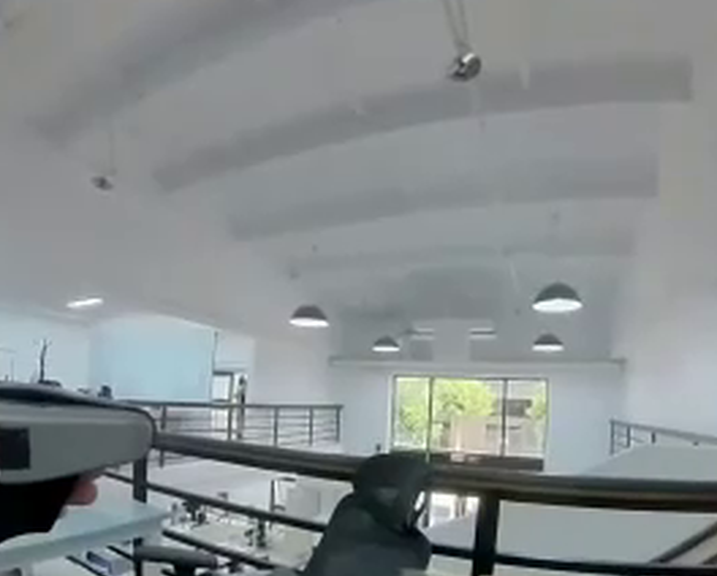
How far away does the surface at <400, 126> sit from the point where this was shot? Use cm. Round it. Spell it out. Three hundred seventy-one centimetres
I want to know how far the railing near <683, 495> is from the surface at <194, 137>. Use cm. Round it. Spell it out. Four hundred forty-six centimetres
